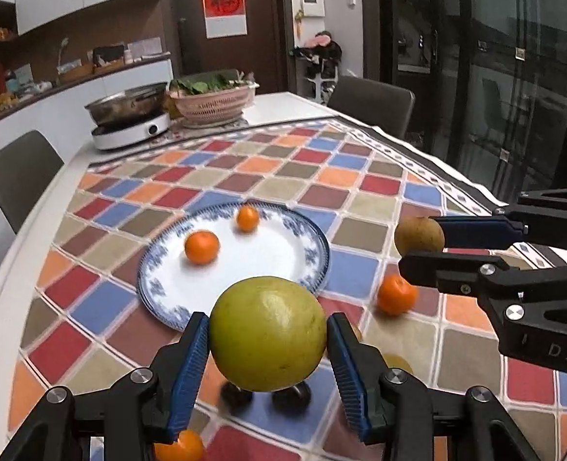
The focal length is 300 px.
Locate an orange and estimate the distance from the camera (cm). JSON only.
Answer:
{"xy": [180, 448], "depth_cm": 15.2}

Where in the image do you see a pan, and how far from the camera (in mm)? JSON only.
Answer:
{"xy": [128, 106], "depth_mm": 676}

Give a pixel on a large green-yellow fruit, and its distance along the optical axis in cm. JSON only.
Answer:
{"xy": [267, 332], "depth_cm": 9.2}

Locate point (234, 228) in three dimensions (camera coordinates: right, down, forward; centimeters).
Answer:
(-6.3, -0.2, 38.8)

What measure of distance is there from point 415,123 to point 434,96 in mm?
508

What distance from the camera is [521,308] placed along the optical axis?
0.268 ft

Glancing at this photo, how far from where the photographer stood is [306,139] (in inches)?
26.48

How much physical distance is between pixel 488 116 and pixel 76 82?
7.708ft

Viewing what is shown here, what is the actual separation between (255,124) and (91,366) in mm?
725

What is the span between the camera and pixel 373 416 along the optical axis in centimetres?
6.2

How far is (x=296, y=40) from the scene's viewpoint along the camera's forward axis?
2058mm

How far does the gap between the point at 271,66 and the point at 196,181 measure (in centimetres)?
218.1

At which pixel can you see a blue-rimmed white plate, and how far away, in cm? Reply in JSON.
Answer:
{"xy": [271, 261], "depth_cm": 33.6}

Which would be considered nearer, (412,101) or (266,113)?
(412,101)

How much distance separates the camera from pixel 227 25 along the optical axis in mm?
1954

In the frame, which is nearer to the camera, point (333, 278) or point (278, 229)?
point (333, 278)

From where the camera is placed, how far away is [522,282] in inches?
3.65

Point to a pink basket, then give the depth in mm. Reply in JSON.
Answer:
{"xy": [212, 102], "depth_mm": 736}

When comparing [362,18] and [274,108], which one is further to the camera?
[362,18]

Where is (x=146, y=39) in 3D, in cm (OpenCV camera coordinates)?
(-92.8, -134.6, 162.7)

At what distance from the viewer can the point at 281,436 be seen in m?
0.18

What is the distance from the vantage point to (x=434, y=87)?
4.713ft
